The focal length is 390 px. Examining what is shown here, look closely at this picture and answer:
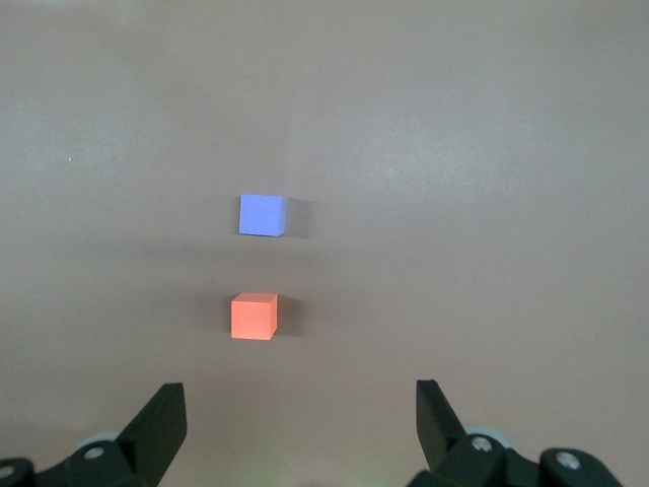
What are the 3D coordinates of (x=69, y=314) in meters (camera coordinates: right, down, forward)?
(-0.465, 0.124, 0.702)

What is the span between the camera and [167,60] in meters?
0.631

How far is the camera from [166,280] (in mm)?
681

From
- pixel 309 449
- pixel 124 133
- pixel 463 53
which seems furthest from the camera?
pixel 309 449

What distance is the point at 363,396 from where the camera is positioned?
685 mm

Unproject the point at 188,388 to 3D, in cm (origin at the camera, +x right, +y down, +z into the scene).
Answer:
(-25.1, 25.8, 70.5)

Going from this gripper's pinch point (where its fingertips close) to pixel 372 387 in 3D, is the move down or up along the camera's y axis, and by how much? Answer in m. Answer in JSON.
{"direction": "down", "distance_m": 0.187}

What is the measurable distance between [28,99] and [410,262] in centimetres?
69.5

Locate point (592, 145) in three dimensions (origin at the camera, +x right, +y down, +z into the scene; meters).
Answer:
(0.414, -0.155, 0.605)

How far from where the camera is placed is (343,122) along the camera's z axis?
626mm

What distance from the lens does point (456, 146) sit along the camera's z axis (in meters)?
0.619

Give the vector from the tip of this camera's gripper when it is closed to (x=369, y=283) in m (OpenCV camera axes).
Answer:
(0.082, 0.005, 0.493)

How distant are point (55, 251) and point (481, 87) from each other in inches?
30.23

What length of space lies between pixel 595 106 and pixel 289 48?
0.482 m

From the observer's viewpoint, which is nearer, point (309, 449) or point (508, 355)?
point (508, 355)

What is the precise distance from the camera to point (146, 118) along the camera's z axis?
25.42 inches

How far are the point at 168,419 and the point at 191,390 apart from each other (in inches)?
25.03

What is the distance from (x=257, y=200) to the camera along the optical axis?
1.934 ft

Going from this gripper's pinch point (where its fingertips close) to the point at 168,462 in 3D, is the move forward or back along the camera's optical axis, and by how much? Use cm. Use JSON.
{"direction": "back", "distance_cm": 2.5}

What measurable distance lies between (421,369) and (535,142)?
0.414m

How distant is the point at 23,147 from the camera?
2.186 ft

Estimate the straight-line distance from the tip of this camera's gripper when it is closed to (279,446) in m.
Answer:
0.630

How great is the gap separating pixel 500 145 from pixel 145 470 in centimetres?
63.5

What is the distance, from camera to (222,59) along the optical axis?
0.625m

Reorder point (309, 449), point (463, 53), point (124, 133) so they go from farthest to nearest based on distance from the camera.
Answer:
point (309, 449) > point (124, 133) > point (463, 53)

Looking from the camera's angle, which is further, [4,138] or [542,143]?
[4,138]
